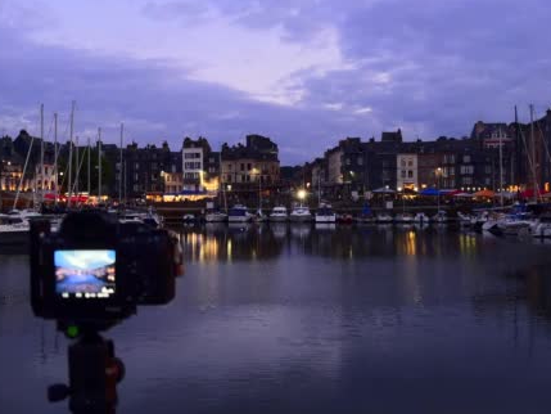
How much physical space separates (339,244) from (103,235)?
6572 cm

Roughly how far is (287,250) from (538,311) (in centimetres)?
3721

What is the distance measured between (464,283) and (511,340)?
14919 mm

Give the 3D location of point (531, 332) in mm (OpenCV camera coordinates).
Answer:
(7956, 3900, 23983)

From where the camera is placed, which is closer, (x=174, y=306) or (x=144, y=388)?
(x=144, y=388)

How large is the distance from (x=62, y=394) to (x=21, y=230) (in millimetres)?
64310

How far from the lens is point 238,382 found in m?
17.6

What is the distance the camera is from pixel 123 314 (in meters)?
6.48

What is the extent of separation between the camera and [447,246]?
6931 cm

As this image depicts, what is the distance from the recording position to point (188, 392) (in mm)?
16736

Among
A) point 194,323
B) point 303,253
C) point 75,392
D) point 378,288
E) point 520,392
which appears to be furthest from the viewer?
point 303,253

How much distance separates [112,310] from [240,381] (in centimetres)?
1171

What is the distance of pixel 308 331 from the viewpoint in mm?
24102

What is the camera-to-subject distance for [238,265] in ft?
161

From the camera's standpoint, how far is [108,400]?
6.43 m

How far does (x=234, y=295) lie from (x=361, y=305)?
6247mm

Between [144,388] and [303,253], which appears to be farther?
[303,253]

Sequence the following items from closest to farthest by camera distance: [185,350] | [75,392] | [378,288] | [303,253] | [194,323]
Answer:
1. [75,392]
2. [185,350]
3. [194,323]
4. [378,288]
5. [303,253]

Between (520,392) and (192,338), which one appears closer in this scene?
(520,392)

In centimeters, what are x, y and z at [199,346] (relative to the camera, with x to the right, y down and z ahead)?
(-214, 394, 2172)

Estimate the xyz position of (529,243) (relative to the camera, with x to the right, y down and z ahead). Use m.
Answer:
(23.16, 3.34, 70.18)

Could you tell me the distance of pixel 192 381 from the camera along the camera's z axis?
17705 millimetres

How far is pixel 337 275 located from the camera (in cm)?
4193
